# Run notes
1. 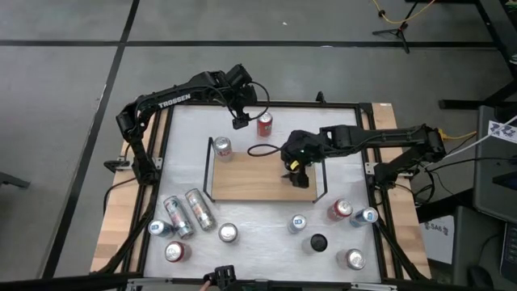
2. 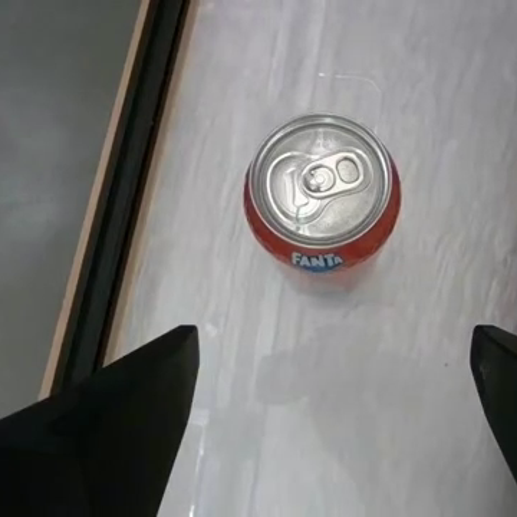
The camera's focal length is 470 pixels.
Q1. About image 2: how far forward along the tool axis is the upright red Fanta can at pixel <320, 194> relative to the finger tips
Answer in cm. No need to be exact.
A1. About 8 cm.

